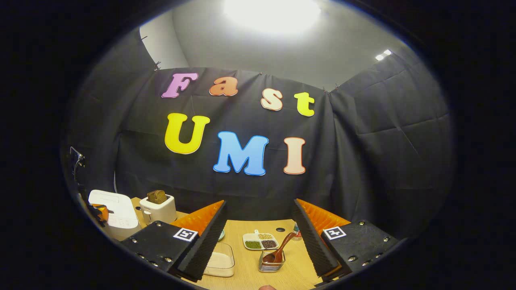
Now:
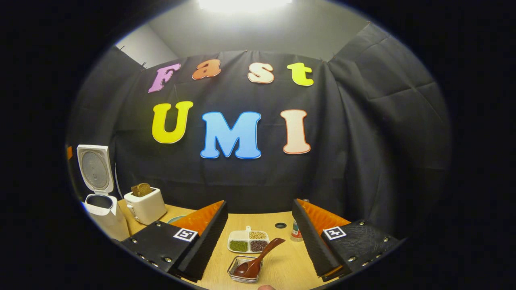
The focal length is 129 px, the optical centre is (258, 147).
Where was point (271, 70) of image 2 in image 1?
[280, 97]
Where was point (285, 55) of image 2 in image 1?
[293, 83]
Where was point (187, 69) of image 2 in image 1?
[204, 82]
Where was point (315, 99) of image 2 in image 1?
[314, 128]
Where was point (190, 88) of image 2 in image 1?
[207, 103]
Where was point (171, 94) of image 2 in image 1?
[187, 104]
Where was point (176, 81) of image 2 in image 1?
[192, 93]
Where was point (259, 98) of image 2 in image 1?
[268, 123]
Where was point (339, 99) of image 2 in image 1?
[333, 129]
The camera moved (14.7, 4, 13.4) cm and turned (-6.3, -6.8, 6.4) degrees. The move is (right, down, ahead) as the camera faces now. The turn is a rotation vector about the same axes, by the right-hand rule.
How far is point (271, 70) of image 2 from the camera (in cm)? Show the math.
In image 1: (280, 97)
Lens distortion: too large to triangulate
Depth ≈ 77.9 cm
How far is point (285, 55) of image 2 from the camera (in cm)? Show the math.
In image 1: (293, 83)
Lens distortion: too large to triangulate
Depth ≈ 82.5 cm
